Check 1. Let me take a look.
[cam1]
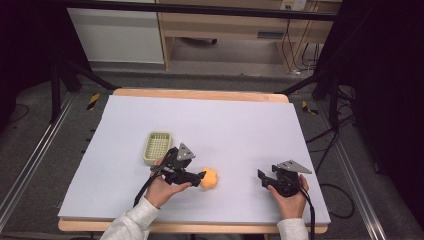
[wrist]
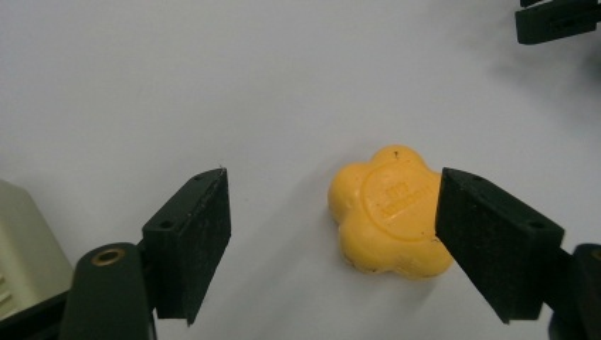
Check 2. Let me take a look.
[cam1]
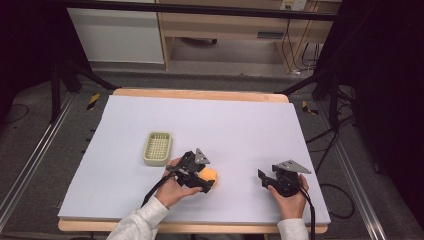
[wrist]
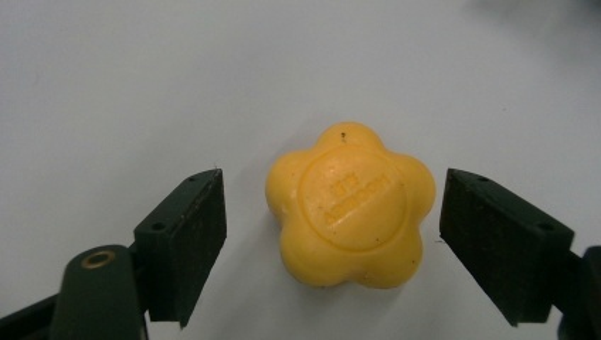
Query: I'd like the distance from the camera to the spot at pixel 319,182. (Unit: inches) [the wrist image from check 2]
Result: 4.3
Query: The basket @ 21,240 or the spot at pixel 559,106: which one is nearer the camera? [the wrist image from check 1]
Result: basket @ 21,240
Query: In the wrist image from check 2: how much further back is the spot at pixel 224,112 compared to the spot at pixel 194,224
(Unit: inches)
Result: 3.3
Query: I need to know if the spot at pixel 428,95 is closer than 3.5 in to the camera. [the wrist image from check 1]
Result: no
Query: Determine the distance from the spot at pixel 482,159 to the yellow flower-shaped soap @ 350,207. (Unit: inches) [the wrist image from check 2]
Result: 3.4
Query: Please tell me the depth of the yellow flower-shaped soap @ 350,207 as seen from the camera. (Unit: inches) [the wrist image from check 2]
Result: 4.2
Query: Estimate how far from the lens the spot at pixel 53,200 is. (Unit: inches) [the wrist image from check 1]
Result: 6.8
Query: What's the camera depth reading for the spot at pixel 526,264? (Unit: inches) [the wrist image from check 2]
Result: 2.6
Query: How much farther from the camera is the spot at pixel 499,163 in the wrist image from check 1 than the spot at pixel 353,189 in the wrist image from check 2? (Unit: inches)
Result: 3.0
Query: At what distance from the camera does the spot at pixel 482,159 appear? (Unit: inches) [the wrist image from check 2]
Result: 5.9
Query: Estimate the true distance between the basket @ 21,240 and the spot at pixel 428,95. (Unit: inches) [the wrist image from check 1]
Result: 9.4
